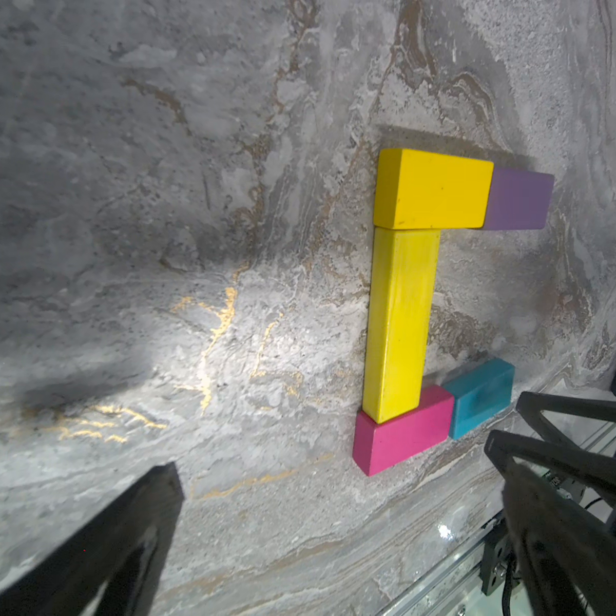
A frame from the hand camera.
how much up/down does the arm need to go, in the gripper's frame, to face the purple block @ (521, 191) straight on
0.050 m up
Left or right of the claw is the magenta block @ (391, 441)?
right
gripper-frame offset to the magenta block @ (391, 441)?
0.026 m to the right, 0.057 m down, 0.064 m forward
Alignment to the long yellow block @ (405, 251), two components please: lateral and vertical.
0.028 m to the right, 0.036 m up
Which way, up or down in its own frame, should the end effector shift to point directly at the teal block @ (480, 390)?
down
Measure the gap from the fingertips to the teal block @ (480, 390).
approximately 0.148 m
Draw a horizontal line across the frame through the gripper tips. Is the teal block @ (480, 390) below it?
no
